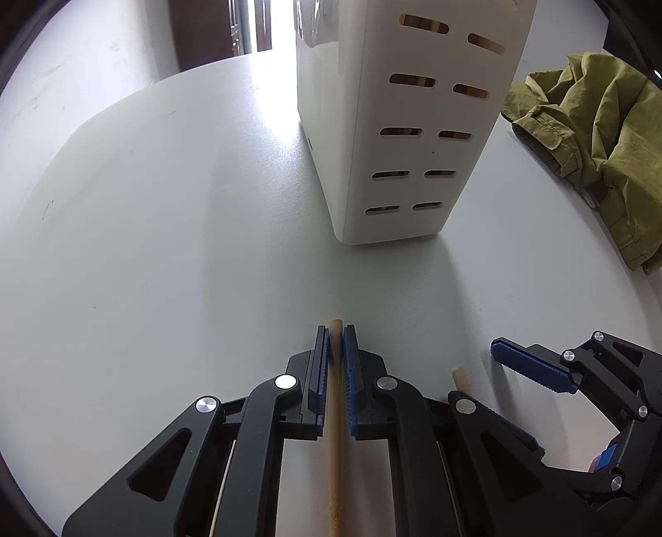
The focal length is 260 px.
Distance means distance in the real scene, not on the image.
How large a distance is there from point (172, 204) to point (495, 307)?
25.6 cm

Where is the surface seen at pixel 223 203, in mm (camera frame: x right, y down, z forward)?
(-85, -54, 176)

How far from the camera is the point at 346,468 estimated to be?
3.81 inches

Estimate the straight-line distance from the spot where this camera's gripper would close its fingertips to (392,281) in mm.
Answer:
49

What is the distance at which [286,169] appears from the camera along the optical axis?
196mm

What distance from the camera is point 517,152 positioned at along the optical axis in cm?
25.5

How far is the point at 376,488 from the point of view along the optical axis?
9.1cm

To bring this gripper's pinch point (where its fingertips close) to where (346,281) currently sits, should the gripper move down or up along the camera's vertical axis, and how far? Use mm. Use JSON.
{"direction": "up", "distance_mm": 30}

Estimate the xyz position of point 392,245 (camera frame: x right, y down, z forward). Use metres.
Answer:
(0.037, -0.018, 0.161)

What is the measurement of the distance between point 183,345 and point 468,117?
186 mm

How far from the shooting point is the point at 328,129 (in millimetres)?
114

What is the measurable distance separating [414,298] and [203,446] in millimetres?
129

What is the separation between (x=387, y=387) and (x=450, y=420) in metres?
0.024

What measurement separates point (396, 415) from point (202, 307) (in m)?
0.121

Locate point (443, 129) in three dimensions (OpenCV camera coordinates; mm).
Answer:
(47, -62, 90)

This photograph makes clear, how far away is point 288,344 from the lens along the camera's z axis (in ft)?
0.419

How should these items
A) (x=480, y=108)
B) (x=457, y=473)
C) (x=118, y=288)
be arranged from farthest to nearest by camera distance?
(x=118, y=288) > (x=480, y=108) > (x=457, y=473)

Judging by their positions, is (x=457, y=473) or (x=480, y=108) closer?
(x=457, y=473)

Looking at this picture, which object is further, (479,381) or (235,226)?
(235,226)

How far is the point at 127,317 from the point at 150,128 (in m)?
0.307

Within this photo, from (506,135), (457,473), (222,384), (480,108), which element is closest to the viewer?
(457,473)

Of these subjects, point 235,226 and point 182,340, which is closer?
point 182,340

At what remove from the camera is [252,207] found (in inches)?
6.82

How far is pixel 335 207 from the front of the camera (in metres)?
0.142

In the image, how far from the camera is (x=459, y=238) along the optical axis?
0.168 metres

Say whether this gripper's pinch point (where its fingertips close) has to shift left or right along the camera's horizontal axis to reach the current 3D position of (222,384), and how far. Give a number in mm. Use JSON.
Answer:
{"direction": "left", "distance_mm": 58}

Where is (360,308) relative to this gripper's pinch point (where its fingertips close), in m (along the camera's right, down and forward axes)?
(0.014, -0.015, 0.009)
